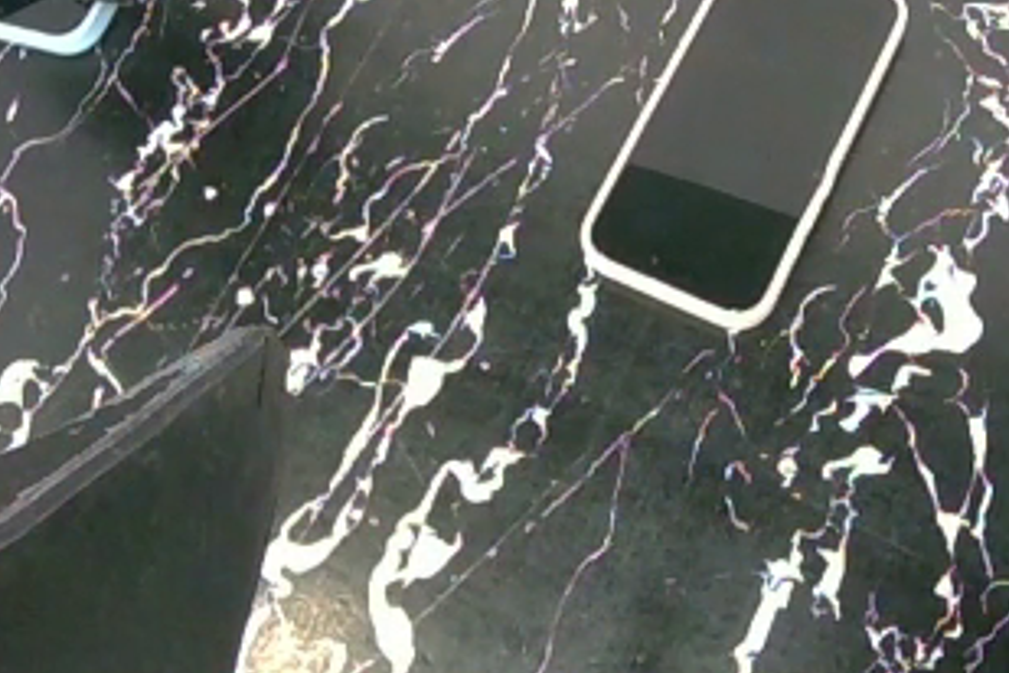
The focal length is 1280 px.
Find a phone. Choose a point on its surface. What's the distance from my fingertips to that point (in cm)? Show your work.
Where the fingertips would meet: pixel (654, 354), depth ≈ 14.9 cm
Phone: pixel (716, 187), depth ≈ 47.2 cm
Forward = object depth − fingertip depth = 47.2 − 14.9 = 32.3 cm
Right of the fingertips ≈ 1.9 cm
Down from the fingertips ≈ -1.9 cm
Straight-line distance = √(forward² + right² + down²) = √(32.3² + 1.9² + (-1.9)²) = 32.4 cm
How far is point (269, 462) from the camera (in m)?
0.143
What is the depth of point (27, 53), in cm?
54.3
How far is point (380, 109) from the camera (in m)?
0.514
